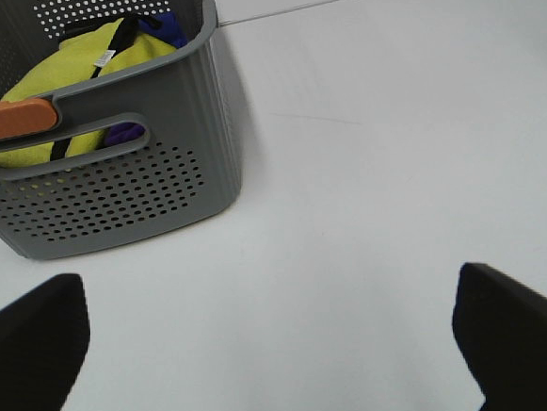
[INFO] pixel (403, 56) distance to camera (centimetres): 56.3
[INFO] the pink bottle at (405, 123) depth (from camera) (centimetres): Not found.
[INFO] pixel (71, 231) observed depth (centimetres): 40.2
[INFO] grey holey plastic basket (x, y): (110, 189)
